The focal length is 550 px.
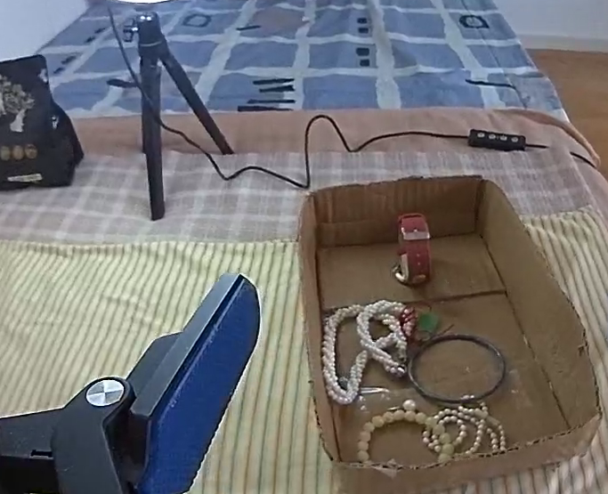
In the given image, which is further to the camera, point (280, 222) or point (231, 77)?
point (231, 77)

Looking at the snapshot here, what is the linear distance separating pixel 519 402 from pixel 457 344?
0.069 metres

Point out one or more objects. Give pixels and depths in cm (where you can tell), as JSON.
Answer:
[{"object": "dark bangle", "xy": [458, 368]}, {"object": "open cardboard box", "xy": [541, 281], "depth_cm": 37.9}, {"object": "small black tripod", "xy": [154, 112], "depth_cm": 53.8}, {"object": "white pearl necklace", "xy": [359, 348]}, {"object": "red-strapped watch", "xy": [414, 246], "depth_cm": 41.5}, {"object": "yellow striped sheet", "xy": [3, 344], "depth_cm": 43.3}]

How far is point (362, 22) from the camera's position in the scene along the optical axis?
1.012 metres

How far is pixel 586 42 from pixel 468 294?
5.293 feet

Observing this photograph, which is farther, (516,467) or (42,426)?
(516,467)

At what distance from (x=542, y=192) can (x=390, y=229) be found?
18.1 cm

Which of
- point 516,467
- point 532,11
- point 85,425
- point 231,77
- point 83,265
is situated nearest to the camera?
point 85,425

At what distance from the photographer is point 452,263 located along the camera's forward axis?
466 mm

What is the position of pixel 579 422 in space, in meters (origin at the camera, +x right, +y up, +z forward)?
(0.169, -0.122, 0.313)

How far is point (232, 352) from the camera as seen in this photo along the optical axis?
0.359 ft

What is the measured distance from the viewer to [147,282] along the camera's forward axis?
48.3 cm

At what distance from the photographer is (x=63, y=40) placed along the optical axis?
1061 mm

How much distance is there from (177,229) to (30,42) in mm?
775

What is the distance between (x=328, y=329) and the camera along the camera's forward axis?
41.7 centimetres

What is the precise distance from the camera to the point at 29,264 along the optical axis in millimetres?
505

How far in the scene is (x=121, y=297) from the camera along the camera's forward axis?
18.46 inches

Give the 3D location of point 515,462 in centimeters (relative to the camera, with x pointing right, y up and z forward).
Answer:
(11.4, -13.2, 28.9)
